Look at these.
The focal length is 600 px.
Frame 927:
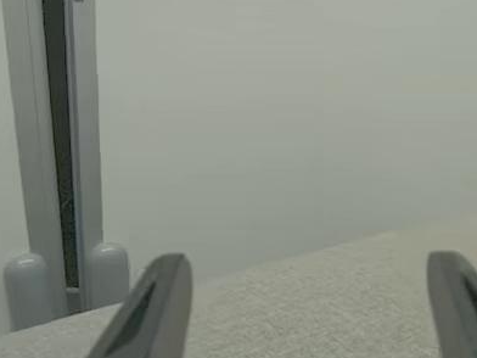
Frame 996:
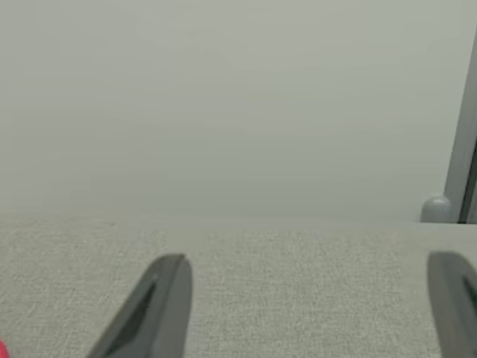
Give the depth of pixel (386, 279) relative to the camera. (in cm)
37.7 cm

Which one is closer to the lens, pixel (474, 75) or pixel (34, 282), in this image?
pixel (34, 282)

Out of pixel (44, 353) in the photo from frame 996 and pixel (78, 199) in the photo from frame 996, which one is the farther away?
pixel (78, 199) in the photo from frame 996

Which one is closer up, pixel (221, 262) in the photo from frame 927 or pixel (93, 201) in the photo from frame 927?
pixel (93, 201) in the photo from frame 927

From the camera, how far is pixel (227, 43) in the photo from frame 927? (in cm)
60.6 cm

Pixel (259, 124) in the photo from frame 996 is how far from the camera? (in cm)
76.4 cm

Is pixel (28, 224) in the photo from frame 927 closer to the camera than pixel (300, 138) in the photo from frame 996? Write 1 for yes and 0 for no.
1

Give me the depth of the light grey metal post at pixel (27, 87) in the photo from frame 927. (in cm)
54.3 cm

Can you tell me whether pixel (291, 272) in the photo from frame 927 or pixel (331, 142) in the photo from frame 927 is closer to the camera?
pixel (291, 272) in the photo from frame 927

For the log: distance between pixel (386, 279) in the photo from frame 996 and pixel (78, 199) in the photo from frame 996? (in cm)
53.6 cm

